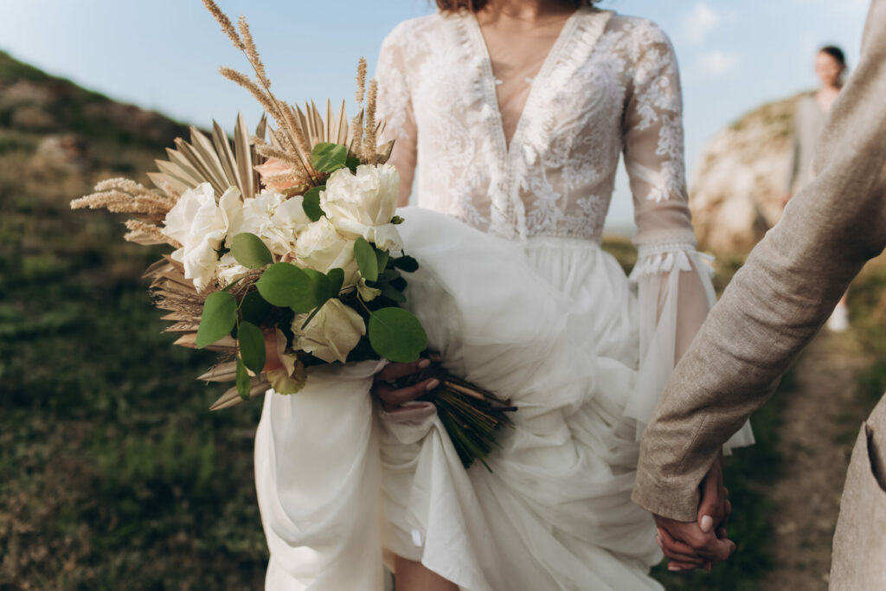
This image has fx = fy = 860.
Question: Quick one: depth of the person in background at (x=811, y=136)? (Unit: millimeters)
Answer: It's roughly 4222 millimeters from the lens.

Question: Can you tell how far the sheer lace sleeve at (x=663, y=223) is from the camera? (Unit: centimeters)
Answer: Roughly 135.8 centimeters.

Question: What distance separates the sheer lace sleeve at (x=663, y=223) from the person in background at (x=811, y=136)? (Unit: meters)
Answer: About 3.280 meters, straight-line.

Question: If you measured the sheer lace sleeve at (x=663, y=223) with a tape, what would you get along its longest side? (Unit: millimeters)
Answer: About 646 millimeters.

